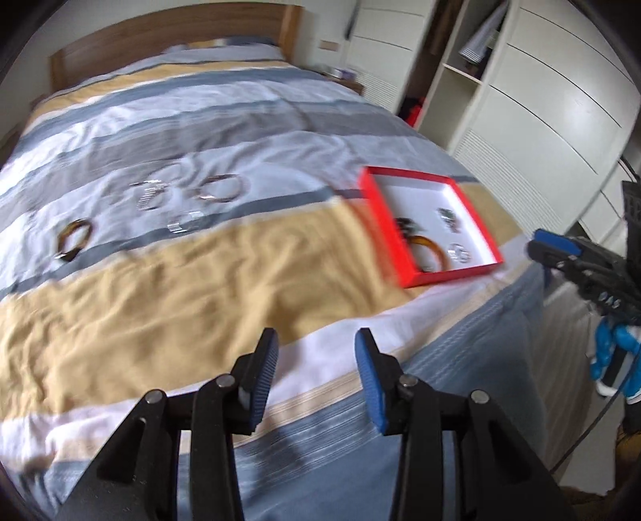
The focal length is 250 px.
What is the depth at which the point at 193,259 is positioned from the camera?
10.06 inches

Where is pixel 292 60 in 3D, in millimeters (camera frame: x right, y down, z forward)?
(-190, -1620, 1382)

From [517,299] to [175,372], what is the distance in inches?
18.96

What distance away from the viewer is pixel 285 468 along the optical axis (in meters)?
0.16

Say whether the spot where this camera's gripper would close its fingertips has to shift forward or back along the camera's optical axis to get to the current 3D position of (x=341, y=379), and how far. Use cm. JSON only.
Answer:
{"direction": "forward", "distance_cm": 8.0}

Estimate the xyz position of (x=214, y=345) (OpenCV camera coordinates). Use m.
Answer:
(-0.093, 0.068, 0.202)

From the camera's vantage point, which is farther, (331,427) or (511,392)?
(511,392)

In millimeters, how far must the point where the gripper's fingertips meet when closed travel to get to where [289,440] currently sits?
121

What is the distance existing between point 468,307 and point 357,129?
0.48m

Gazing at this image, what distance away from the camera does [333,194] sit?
0.35m

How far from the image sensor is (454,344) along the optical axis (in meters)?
0.26

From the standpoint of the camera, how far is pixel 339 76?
1.45 meters

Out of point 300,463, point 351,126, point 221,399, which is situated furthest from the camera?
point 351,126

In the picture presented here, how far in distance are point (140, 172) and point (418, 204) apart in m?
0.50

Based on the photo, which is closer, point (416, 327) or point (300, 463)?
point (300, 463)

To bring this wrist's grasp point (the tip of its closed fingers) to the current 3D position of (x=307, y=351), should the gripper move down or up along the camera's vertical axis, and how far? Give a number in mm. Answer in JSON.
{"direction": "down", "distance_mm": 42}

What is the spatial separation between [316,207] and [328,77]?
1747 millimetres

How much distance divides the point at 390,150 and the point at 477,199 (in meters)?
0.23

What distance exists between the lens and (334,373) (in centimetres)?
21.3

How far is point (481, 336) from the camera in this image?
0.859 feet

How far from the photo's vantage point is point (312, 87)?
745 millimetres

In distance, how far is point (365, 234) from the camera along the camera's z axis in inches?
12.63

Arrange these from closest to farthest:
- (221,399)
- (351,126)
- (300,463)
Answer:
(221,399) → (300,463) → (351,126)

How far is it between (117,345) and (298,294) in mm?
197

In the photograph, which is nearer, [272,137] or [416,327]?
[416,327]

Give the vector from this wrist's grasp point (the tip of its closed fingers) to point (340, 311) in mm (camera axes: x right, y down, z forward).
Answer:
(24, 9, 124)

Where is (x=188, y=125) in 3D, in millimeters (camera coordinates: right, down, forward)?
(-292, -328, 433)
